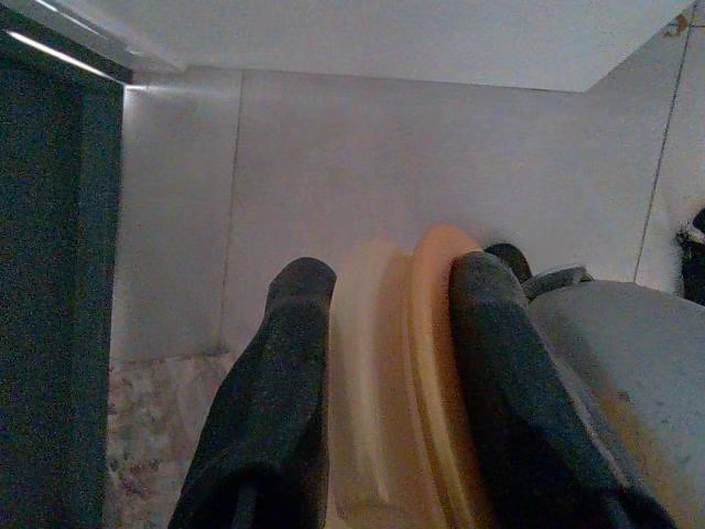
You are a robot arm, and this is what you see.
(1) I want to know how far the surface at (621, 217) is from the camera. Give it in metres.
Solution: about 0.584 metres
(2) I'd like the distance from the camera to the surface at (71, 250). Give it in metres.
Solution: about 0.653 metres
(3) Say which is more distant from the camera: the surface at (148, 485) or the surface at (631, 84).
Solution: the surface at (148, 485)
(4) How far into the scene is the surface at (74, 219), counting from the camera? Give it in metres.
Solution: about 0.652 metres
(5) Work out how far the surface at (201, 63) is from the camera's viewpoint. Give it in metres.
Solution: about 0.633 metres
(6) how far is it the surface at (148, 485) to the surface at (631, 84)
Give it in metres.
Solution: about 0.915 metres
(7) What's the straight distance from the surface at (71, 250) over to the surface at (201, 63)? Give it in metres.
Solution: about 0.331 metres
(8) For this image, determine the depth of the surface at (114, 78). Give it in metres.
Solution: about 0.638 metres
